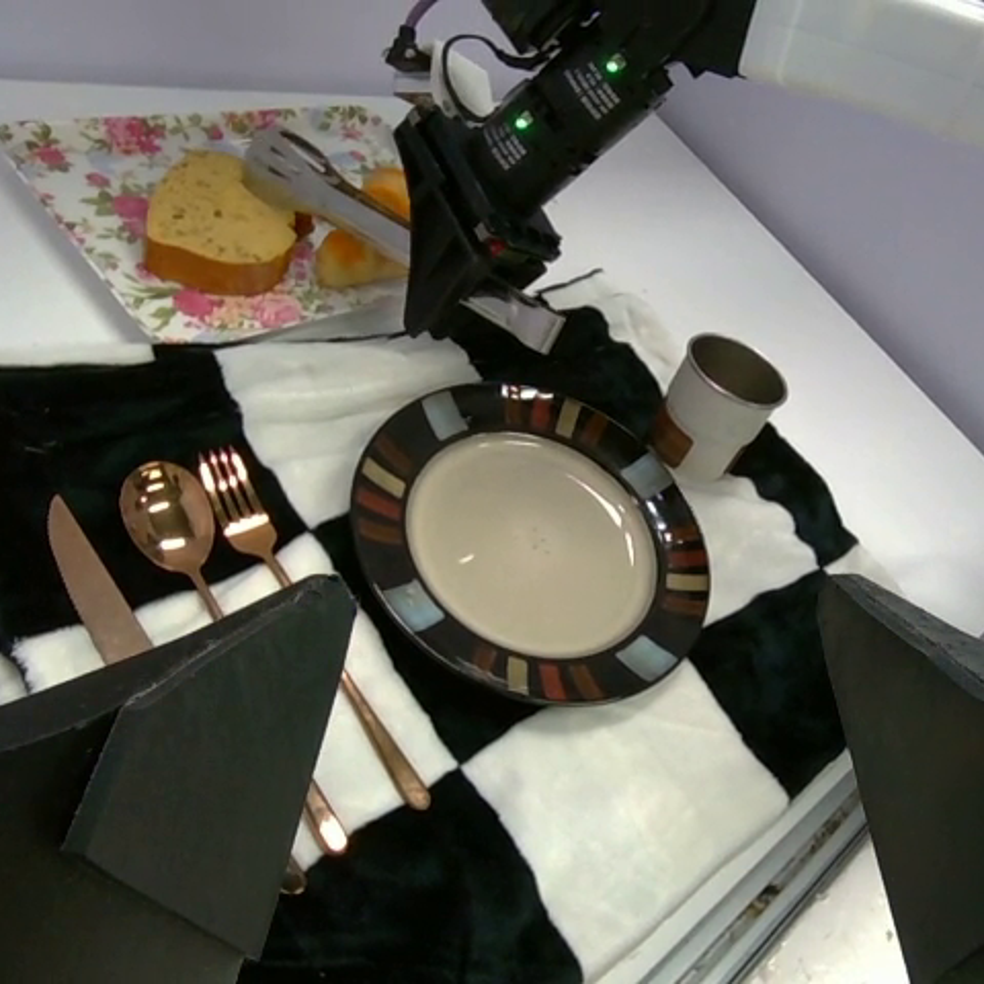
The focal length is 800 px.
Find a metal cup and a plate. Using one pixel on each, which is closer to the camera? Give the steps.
Metal cup: pixel (726, 390), depth ≈ 57.5 cm
Plate: pixel (531, 542), depth ≈ 48.2 cm
Comparison: 48.2 < 57.5
Closer: plate
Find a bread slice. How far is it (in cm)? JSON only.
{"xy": [218, 240], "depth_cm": 50.6}
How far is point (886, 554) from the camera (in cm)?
64.7
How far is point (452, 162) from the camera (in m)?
0.448
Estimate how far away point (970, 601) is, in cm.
65.8
